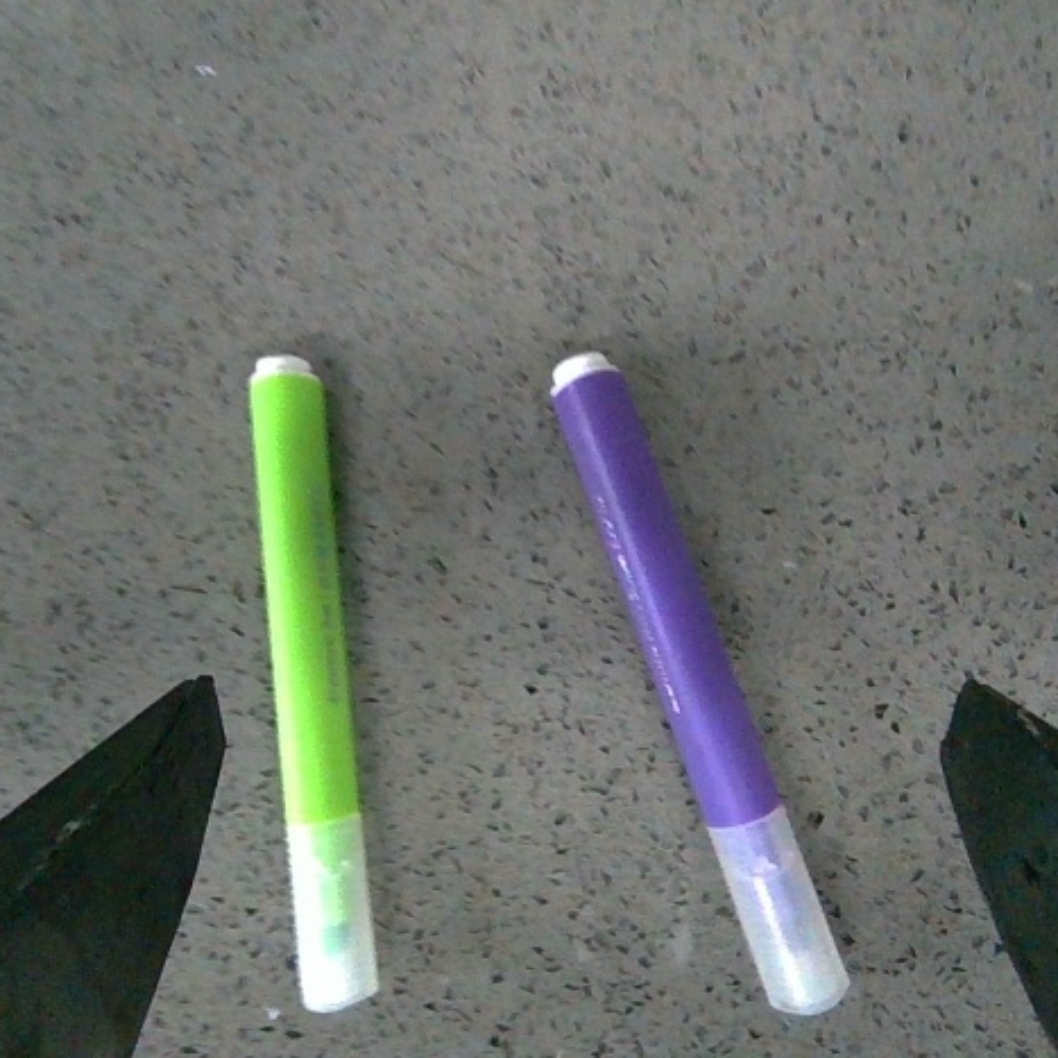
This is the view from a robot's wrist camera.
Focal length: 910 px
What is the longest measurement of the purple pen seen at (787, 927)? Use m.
0.131
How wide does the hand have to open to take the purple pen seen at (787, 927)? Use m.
0.014
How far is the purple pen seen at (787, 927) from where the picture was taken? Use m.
0.163
